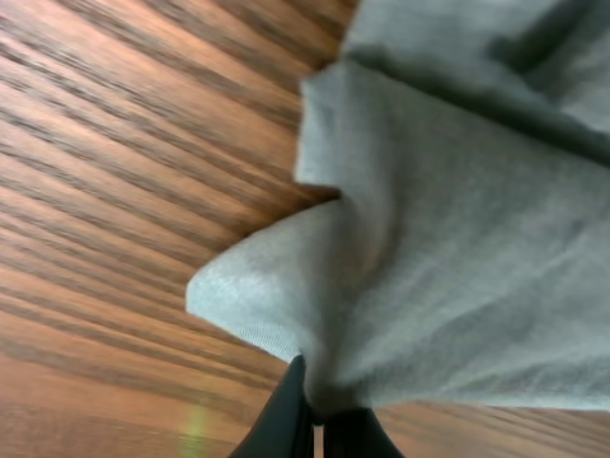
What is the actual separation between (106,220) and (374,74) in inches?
2.42

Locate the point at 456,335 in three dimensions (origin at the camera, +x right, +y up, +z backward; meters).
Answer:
(0.038, -0.027, -0.102)

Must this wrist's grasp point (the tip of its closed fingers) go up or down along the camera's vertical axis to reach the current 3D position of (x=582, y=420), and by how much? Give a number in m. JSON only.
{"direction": "down", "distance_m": 0.039}

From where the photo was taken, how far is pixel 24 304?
0.106 metres

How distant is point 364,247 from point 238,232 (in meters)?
0.027

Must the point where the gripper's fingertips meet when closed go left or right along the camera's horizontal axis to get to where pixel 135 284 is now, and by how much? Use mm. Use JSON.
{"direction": "left", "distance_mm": 44}

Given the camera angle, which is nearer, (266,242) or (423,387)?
(266,242)

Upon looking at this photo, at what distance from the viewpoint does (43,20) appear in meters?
0.062

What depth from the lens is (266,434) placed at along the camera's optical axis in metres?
0.061

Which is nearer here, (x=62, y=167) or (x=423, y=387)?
(x=62, y=167)

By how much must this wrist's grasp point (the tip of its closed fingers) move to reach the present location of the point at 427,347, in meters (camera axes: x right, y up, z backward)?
(0.028, 0.004, -0.007)

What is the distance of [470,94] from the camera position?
0.069 meters

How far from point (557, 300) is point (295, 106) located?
77 mm

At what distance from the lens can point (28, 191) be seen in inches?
3.26

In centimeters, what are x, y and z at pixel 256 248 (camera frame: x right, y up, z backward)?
(-1.0, -0.4, -8.9)

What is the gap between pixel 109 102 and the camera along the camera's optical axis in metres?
0.071

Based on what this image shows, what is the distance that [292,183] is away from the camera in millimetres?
82

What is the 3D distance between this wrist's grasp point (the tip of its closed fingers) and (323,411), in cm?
2.2

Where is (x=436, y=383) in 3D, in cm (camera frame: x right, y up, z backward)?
(3.6, -4.3, -11.2)

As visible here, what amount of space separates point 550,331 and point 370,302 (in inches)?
2.05

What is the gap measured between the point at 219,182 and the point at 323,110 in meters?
0.025

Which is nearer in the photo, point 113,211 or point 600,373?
point 113,211

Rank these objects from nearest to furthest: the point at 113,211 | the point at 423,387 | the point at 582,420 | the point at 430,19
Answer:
the point at 430,19 < the point at 113,211 < the point at 423,387 < the point at 582,420

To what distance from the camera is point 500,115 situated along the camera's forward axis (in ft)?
0.234

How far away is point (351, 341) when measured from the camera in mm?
92

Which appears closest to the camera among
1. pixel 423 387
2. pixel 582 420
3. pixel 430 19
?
pixel 430 19

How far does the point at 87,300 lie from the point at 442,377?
0.312 ft
